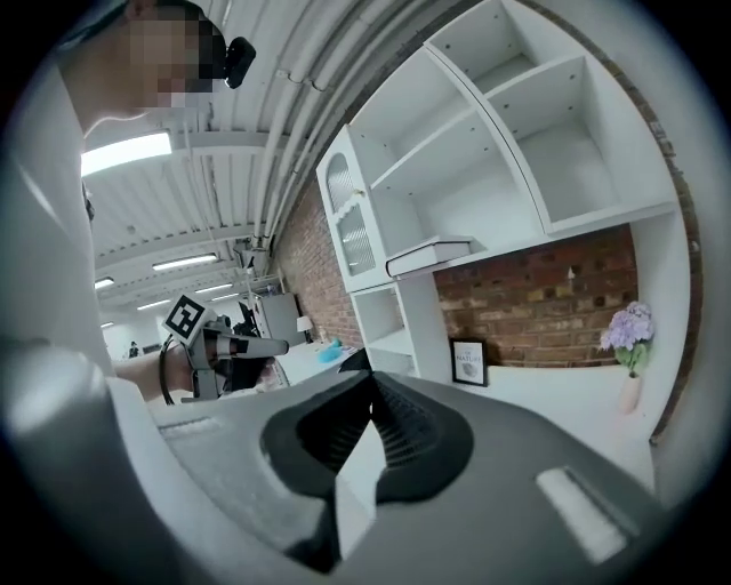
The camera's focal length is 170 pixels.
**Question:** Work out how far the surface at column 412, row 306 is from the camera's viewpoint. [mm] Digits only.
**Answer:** 585

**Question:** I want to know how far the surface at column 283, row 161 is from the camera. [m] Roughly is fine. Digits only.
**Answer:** 1.24

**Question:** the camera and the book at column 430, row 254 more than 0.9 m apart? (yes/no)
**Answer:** no

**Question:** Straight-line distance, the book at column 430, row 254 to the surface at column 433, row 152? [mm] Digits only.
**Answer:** 299

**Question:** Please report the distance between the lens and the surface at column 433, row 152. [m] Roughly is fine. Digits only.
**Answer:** 0.40

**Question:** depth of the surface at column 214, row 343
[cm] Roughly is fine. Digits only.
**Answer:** 20

